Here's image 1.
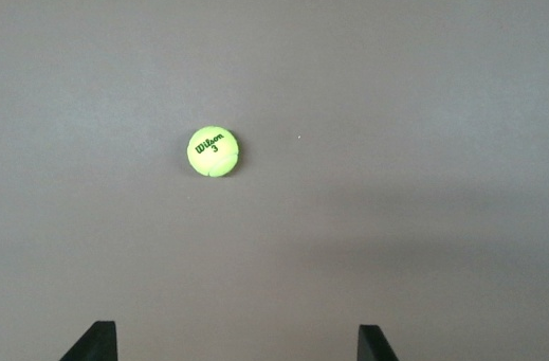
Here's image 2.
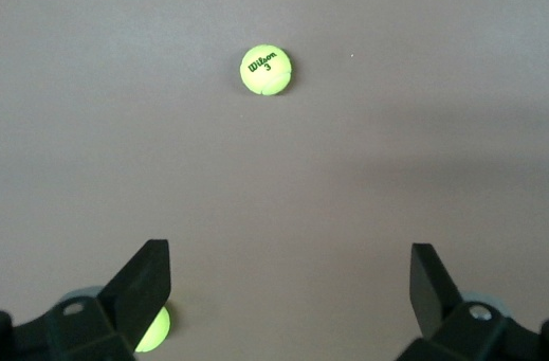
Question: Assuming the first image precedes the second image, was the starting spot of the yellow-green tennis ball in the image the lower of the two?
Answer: yes

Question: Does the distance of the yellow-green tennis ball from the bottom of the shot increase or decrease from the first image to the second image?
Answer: increase

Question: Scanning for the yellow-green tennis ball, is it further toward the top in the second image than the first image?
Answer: yes

